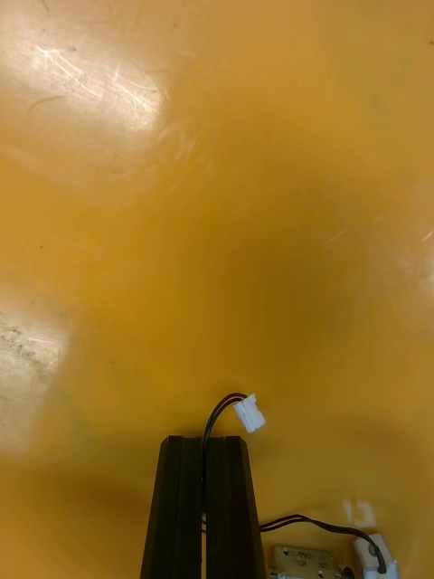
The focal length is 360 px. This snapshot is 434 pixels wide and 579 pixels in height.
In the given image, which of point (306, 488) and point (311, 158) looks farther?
point (306, 488)

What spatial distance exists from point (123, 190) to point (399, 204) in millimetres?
65

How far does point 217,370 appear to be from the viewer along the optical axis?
9.6 cm

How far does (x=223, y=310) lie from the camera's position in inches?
3.55

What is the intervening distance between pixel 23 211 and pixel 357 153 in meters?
0.077

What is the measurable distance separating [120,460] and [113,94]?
9.7 cm

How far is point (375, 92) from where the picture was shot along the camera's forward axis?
0.077 metres

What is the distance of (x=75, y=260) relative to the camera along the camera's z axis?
0.085m

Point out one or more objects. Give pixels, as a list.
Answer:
- thin black wire (212, 423)

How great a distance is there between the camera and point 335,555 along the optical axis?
119 millimetres

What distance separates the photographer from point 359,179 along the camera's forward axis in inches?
3.23

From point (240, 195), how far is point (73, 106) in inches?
1.60

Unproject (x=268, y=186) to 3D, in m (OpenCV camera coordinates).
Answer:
(0.014, -0.022, 0.082)

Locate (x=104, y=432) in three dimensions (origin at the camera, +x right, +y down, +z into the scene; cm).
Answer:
(-3.0, 4.3, 10.1)

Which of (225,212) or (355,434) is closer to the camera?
(225,212)

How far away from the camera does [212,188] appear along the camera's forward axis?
81 mm

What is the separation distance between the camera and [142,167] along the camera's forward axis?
0.260 ft

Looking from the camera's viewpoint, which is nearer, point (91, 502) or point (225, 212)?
point (225, 212)
